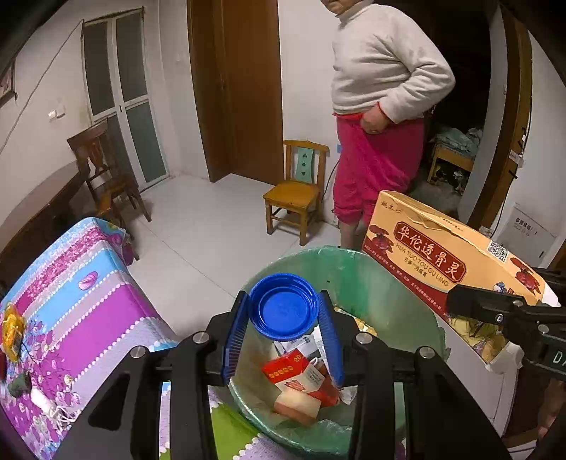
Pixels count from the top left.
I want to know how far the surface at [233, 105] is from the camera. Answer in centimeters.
145 centimeters
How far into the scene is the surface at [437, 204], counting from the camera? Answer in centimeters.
151 centimeters
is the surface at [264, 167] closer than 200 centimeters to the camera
Yes
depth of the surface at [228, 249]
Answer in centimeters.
125 centimeters
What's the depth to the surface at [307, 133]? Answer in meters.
1.08 meters
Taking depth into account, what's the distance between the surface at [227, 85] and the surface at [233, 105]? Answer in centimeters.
18 centimeters
